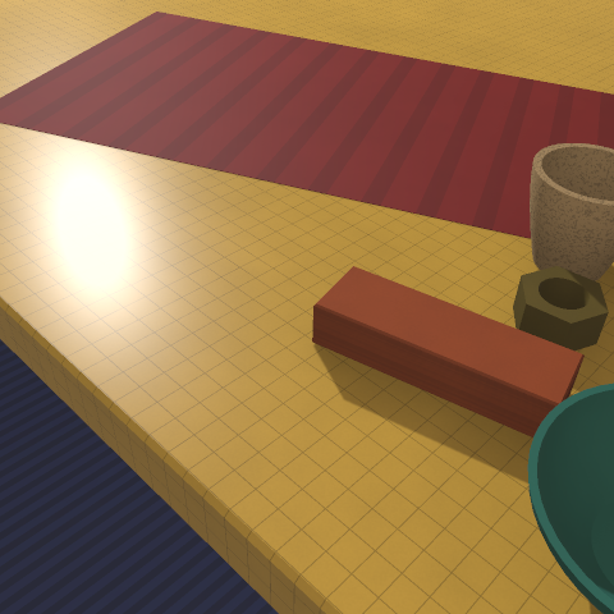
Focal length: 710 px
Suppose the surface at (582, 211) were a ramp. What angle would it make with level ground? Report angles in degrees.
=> 84
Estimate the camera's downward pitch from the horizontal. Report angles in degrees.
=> 40
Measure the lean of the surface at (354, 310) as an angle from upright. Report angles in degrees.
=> 90
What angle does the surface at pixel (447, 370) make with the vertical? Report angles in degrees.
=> 0
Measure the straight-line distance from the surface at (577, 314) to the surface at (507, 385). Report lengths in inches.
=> 2.1
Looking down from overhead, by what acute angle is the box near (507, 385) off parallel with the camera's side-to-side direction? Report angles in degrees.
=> 32
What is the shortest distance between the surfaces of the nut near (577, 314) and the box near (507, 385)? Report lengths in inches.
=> 0.7
